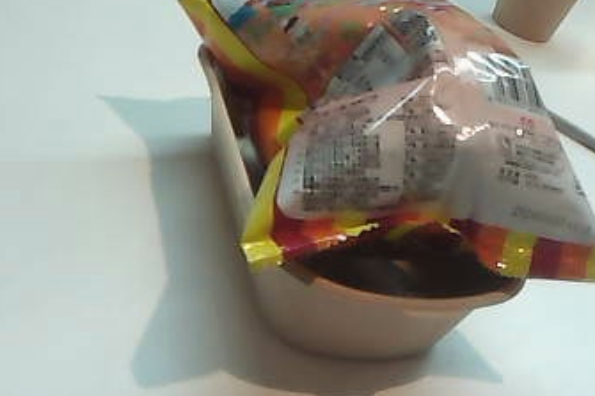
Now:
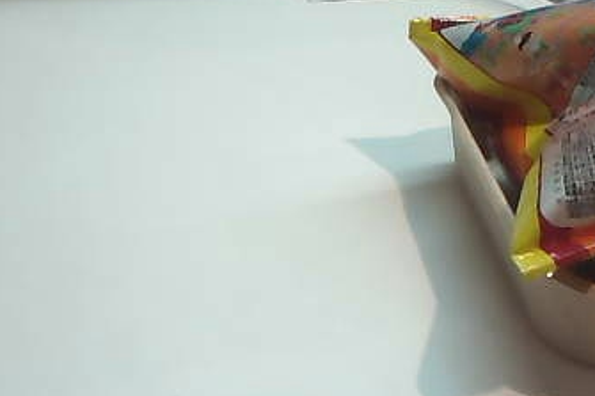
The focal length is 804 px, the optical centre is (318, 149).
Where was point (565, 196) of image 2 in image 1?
[302, 188]
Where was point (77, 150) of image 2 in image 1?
out of view
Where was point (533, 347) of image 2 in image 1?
[257, 331]
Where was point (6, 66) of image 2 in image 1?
out of view
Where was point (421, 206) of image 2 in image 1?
[169, 178]
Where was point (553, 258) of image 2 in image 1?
[282, 249]
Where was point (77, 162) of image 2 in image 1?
out of view
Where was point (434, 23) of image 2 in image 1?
out of view
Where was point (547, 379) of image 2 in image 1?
[266, 364]
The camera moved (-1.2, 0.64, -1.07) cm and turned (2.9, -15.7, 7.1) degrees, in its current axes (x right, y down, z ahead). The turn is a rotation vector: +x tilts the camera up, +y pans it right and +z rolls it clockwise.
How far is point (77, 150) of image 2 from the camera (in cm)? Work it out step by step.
Same point in image 1: out of view, so can't triangulate
Estimated depth ~ 40.7 cm
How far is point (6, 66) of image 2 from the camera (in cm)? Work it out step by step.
Same point in image 1: out of view, so can't triangulate
Estimated depth ~ 47.9 cm
